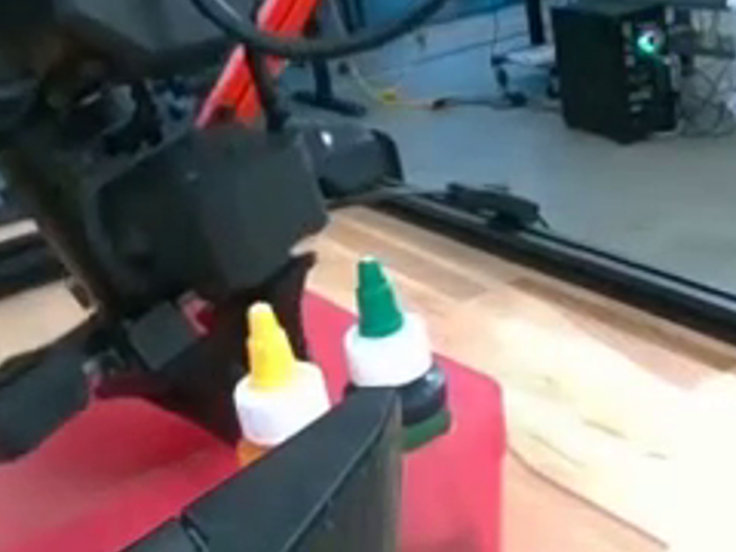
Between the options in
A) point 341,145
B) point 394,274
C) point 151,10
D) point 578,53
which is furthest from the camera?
point 578,53

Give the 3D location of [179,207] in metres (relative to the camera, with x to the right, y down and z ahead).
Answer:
(-0.056, -0.021, 0.320)

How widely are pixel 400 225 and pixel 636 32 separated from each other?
2897 millimetres

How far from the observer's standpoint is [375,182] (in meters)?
0.41

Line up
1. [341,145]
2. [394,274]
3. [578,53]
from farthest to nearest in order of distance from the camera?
[578,53] → [394,274] → [341,145]

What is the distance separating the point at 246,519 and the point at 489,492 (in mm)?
274

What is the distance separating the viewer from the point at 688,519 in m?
0.36

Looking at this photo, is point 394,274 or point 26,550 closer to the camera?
point 26,550

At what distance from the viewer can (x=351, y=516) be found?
8.5cm

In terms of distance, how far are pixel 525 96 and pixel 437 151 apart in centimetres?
67.1

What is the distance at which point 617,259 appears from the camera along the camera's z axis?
1.843 feet

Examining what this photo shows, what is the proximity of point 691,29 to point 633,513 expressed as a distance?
3418 mm

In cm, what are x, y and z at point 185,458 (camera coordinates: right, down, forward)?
(-8.1, 8.4, 47.5)

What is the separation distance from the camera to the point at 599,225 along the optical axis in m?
2.78

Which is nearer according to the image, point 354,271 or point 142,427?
point 142,427

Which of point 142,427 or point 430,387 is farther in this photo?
point 142,427

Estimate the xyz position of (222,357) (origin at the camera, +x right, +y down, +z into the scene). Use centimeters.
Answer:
(-4.9, 2.9, 36.5)

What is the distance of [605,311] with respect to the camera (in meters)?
0.53

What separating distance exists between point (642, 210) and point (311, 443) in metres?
2.87

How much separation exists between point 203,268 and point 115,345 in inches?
2.03

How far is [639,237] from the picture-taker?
2.65 meters

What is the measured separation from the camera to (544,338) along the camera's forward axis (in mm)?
515

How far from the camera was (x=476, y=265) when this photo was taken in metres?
0.62
